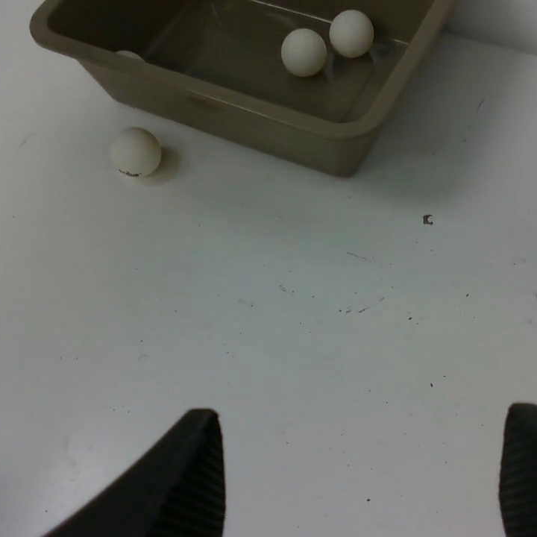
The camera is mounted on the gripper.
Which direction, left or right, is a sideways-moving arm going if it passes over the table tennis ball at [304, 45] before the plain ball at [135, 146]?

Left.

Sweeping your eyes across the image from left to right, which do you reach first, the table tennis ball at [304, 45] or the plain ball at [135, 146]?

The plain ball.

